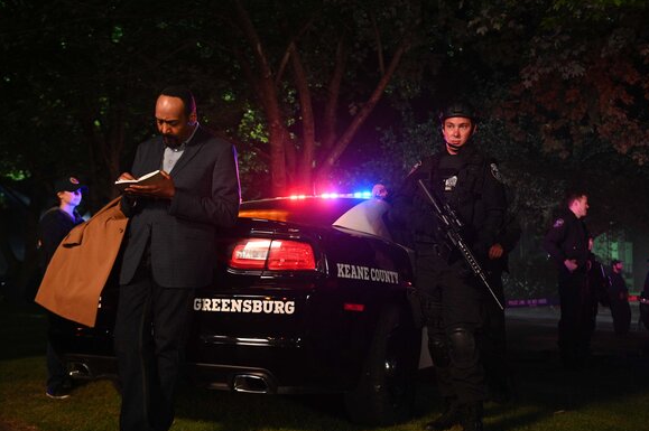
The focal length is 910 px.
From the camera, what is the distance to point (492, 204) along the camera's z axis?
5442 mm

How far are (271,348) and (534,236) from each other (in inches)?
1587

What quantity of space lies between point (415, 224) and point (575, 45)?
8.90 m

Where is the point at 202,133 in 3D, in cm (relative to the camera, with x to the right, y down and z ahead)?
(-64, -43, 478)

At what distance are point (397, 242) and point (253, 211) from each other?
1.08 m

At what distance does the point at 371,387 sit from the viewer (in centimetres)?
569

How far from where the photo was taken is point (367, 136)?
28306mm

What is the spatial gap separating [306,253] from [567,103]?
11418 mm

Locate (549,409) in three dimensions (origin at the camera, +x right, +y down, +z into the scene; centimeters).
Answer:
(166, 143, 669)

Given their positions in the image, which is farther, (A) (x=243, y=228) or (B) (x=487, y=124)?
(B) (x=487, y=124)

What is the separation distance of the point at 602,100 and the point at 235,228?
11.2 m

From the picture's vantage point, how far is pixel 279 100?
1771 cm

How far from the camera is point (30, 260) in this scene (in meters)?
33.1

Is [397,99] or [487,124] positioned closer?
[397,99]

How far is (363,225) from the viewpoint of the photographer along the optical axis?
6.16 m

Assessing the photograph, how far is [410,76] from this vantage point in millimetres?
18751

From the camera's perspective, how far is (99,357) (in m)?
5.42

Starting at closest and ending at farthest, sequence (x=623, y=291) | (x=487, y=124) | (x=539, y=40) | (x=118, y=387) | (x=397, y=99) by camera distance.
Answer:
(x=118, y=387)
(x=539, y=40)
(x=623, y=291)
(x=397, y=99)
(x=487, y=124)

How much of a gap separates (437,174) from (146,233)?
1.91 meters

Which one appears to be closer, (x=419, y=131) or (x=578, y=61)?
(x=578, y=61)

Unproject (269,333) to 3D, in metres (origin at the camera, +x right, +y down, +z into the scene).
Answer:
(-0.30, 0.65, 5.02)

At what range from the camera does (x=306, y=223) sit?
19.1ft

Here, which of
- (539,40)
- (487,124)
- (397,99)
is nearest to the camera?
(539,40)
